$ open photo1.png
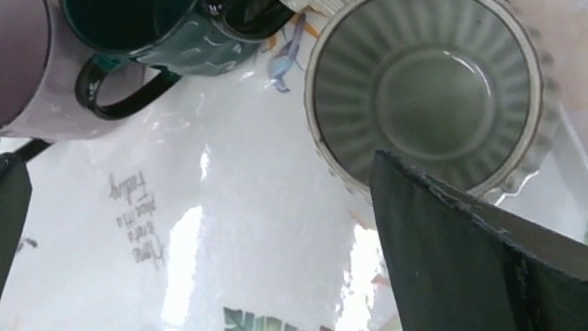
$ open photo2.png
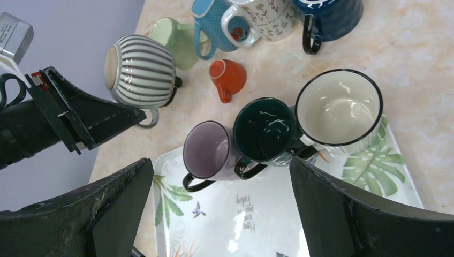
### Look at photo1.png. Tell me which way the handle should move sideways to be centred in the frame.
Right

